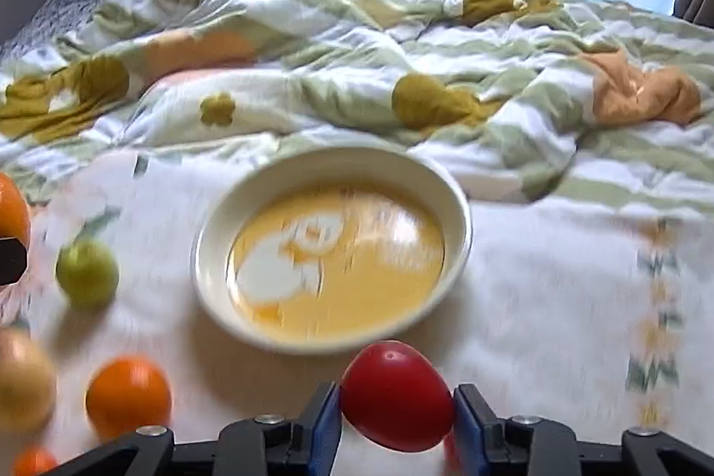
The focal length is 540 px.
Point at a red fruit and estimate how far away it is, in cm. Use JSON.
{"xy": [395, 396], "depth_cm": 13.6}
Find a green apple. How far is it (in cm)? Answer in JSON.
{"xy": [85, 268], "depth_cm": 36.2}
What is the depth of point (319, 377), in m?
0.34
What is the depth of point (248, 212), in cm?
42.2
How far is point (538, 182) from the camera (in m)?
0.69
